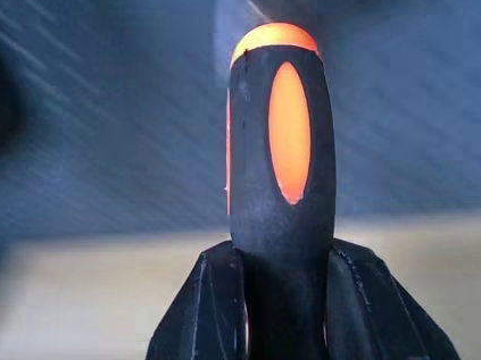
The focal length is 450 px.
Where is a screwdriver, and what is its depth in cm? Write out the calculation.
Location: (281, 145)
Endpoints: (235, 248), (329, 248)
Span in the image = 329 − 235 = 94 px
Real span ≈ 1.9 cm
Depth = focal length × real span / span in the image = 450 × 1.9 / 94 = 9.1 cm
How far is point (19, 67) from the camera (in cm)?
27.4
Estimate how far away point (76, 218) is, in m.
0.402
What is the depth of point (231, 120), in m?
0.100
